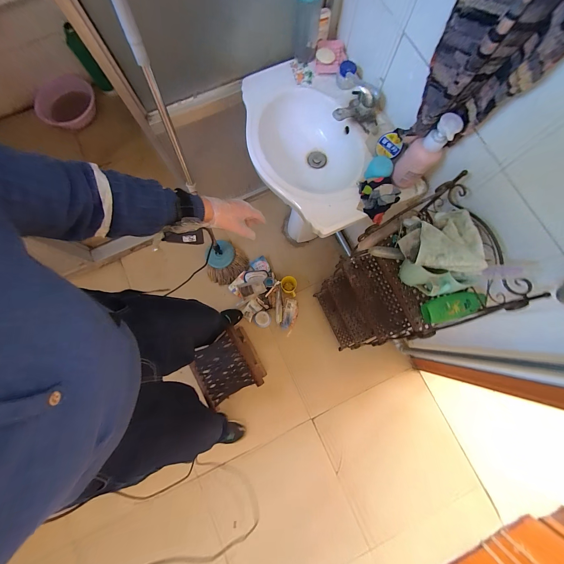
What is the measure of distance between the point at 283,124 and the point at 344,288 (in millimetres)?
665

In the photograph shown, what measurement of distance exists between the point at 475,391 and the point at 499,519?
509mm

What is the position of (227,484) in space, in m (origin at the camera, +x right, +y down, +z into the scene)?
(-0.264, 0.982, 1.205)

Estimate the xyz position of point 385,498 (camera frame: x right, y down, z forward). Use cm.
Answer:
(49.6, 104.1, 119.0)

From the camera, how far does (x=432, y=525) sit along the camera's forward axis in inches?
44.11

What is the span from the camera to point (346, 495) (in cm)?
121.6

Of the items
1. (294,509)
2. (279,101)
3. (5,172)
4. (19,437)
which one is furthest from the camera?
(294,509)

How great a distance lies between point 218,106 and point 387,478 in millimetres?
1781

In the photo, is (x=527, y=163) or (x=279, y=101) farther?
(x=279, y=101)

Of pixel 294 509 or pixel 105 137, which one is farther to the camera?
pixel 105 137

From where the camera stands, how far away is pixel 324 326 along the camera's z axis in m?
1.444

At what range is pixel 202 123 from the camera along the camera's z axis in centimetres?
139.2

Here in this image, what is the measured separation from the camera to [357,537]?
1.097 metres

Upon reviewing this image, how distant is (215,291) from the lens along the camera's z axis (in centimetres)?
132.1

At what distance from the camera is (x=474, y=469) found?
1178 mm

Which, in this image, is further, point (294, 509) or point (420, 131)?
point (294, 509)

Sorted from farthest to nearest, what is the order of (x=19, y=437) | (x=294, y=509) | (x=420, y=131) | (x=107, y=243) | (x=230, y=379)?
(x=107, y=243) > (x=294, y=509) > (x=230, y=379) > (x=420, y=131) > (x=19, y=437)

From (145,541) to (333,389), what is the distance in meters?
1.038

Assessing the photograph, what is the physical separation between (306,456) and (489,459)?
87.3 centimetres

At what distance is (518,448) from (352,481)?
77.9 centimetres

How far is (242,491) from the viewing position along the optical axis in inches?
46.61

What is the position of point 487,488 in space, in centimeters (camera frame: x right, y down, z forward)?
(93.1, 93.6, 112.4)

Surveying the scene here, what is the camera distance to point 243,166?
160.7cm
